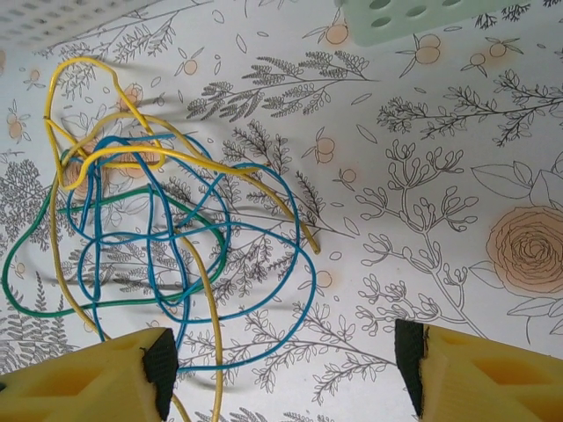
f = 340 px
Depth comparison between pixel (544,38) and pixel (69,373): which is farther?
pixel (544,38)
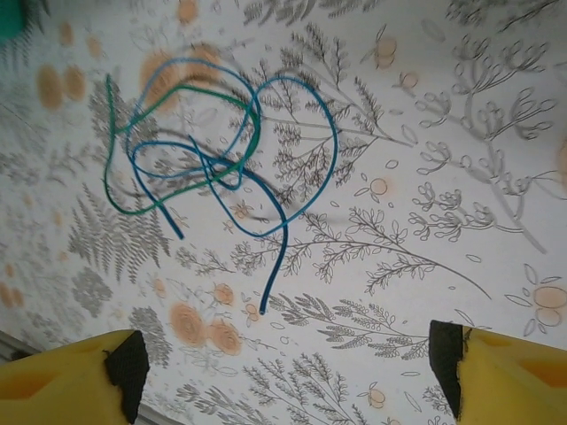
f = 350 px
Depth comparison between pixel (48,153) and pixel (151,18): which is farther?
pixel (48,153)
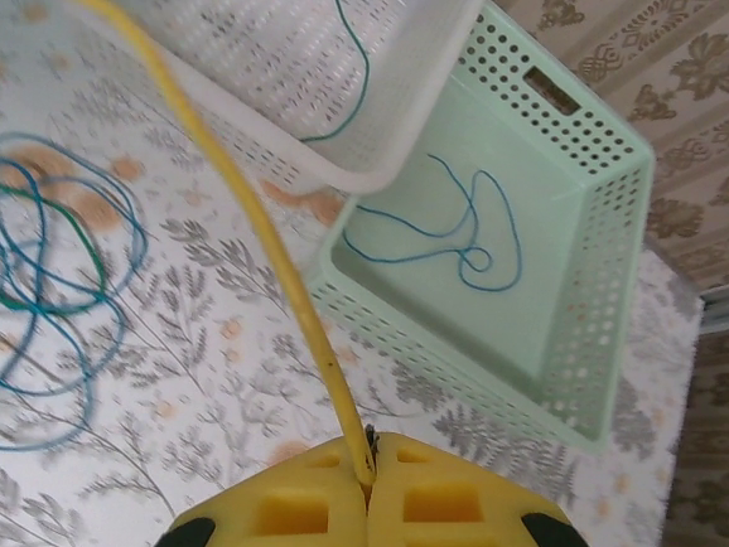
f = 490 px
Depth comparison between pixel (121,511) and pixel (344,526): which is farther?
pixel (121,511)
